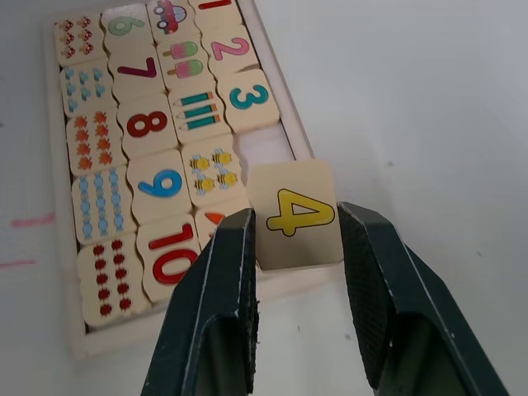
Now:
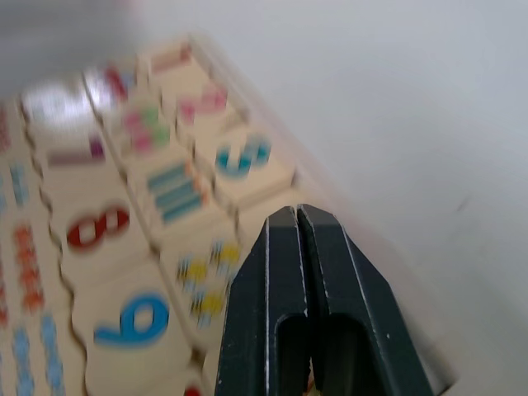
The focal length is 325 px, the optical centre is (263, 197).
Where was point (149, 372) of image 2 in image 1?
[166, 210]
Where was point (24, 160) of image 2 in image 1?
[101, 64]
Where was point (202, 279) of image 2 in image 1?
[205, 168]
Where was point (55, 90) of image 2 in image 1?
[125, 8]
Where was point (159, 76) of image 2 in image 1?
[204, 11]
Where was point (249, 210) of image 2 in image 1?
[244, 132]
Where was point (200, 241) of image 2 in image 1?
[209, 145]
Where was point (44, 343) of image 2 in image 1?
[111, 183]
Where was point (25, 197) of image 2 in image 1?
[102, 92]
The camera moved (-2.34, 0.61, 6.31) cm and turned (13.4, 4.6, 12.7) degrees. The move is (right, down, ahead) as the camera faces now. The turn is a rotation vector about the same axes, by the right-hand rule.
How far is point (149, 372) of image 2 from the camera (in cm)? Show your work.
Same point in image 1: (166, 210)
Lens distortion: small
Without the rotation = (166, 210) rotated by (-13.4, -4.6, -12.7) degrees = (146, 315)
Disparity in y = 315 − 372 = -57 px
Pixels from centre = 315 − 197 = 118 px
Depth = (focal length × move down − pixels from centre × move ahead) ÷ disparity = (325 × 0.61 − 118 × 6.31) ÷ (-57) = (198.25 − 744.58) ÷ (-57) = -546.33 ÷ (-57) = 9.6 cm
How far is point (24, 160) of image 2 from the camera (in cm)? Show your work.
Same point in image 1: (101, 64)
Lens distortion: small
Without the rotation = (101, 64) rotated by (-13.4, -4.6, -12.7) degrees = (60, 182)
Disparity in x = 60 − 24 = 36 px
Pixels from centre = 60 − 263 = -203 px
Depth = (focal length × move right − pixels from centre × move ahead) ÷ disparity = (325 × (-2.34) − (-203) × 6.31) ÷ 36 = (-760.5 − (-1280.93)) ÷ 36 = 520.43 ÷ 36 = 14.5 cm
